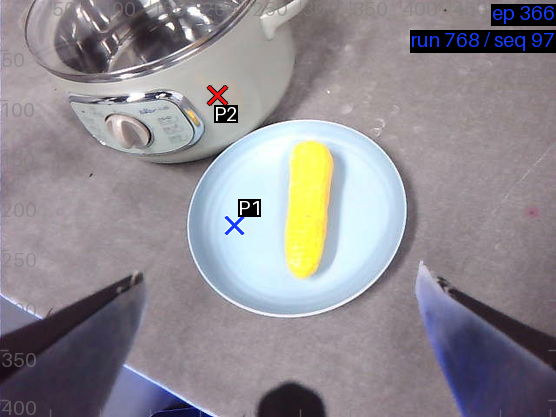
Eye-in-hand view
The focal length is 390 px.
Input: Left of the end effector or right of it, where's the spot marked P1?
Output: left
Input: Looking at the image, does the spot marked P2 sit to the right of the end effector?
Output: no
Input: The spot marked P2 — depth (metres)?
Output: 0.352 m
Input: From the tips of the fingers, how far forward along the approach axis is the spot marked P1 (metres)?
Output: 0.231 m
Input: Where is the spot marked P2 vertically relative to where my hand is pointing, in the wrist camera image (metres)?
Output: up 0.038 m
